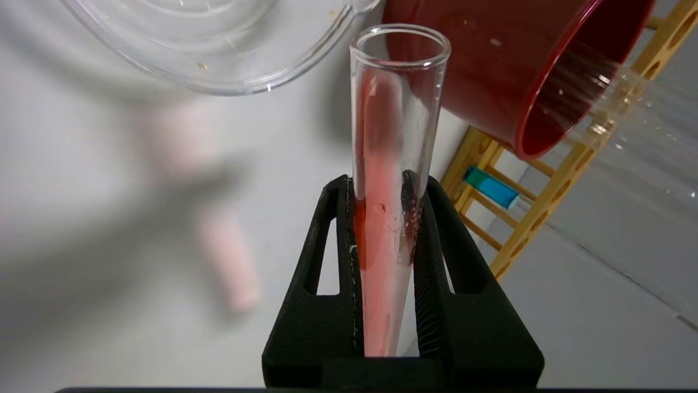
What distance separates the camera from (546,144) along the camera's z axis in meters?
0.173

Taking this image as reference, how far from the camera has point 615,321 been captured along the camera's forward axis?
0.433 metres

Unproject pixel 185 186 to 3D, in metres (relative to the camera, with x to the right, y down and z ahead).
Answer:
(-0.077, -0.007, 0.163)

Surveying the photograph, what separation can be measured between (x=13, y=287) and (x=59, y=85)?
0.281ft

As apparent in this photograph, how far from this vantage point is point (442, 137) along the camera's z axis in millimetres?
284

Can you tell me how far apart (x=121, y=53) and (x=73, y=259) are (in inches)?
3.53

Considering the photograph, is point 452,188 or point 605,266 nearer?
point 452,188

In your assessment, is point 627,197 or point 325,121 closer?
point 325,121

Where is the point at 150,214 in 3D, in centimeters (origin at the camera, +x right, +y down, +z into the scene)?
(-9.1, 0.6, 15.9)

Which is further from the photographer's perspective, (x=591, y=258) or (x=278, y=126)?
(x=591, y=258)

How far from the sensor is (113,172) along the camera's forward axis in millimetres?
138

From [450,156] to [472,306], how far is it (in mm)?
241

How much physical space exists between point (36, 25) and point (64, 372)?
16.8 centimetres

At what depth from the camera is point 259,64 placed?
14.9 centimetres

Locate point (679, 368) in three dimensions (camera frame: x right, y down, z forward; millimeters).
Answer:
(365, 187, 394)

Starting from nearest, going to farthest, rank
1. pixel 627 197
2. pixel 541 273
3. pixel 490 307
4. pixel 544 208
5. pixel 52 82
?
pixel 490 307 < pixel 52 82 < pixel 544 208 < pixel 627 197 < pixel 541 273

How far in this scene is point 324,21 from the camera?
0.515 ft

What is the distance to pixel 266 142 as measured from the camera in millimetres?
178

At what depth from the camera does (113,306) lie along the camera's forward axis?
17.6 centimetres

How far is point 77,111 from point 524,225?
28.6 centimetres

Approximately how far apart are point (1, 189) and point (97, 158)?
1.12 inches

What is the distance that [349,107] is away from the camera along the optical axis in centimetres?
20.3

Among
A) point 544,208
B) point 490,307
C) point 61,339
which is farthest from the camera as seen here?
point 544,208
